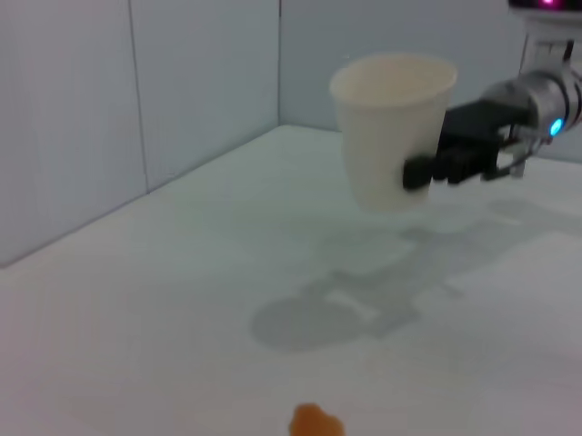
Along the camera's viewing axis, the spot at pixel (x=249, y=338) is 0.433 m out.
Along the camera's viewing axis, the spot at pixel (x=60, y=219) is 0.575 m out.
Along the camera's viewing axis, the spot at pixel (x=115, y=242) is 0.577 m out.
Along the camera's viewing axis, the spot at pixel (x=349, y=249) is 0.577 m out.
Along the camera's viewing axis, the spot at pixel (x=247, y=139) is 0.939 m out.
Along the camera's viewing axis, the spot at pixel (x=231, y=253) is 0.559 m out.
